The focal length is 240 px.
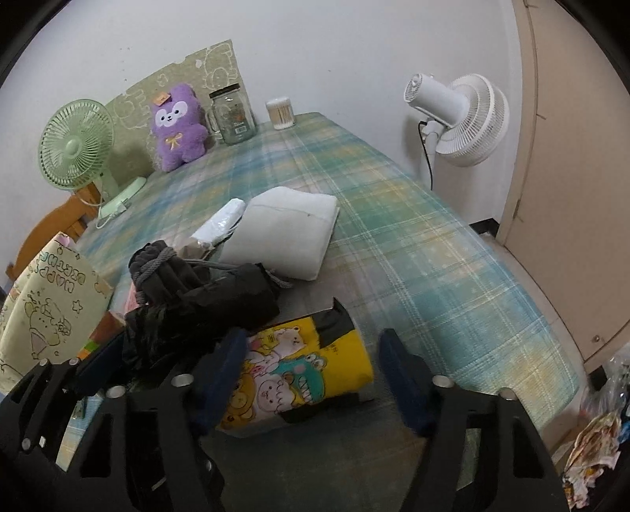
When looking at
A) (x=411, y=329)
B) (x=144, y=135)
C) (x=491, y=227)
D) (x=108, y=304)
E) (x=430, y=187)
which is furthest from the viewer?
(x=491, y=227)

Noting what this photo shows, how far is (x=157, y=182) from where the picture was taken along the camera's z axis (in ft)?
1.491

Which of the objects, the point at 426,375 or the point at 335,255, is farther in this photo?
the point at 335,255

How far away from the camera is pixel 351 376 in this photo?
9.3 centimetres

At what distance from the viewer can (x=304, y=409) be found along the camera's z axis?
9.3 cm

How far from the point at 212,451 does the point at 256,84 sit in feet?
2.299

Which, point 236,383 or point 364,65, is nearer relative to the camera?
point 236,383

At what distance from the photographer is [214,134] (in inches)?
20.58

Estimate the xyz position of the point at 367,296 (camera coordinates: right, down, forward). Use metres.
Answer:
(0.033, 0.016, 0.145)

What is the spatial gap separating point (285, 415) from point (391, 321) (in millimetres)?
76

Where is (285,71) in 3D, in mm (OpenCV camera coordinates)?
(-71, -517, 468)

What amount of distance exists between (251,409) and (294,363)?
0.028 metres

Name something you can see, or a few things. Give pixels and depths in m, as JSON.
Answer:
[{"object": "purple plush toy", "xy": [177, 126], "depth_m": 0.426}, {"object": "folded white cloth", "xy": [287, 232], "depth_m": 0.164}, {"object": "yellow cartoon-print pack", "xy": [299, 374], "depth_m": 0.094}]

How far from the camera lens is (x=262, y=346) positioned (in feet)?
0.353

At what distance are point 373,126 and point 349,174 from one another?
51.4 centimetres

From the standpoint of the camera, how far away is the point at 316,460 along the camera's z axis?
0.288 feet

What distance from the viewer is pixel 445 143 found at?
50.5 centimetres

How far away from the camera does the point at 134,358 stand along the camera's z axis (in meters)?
0.097
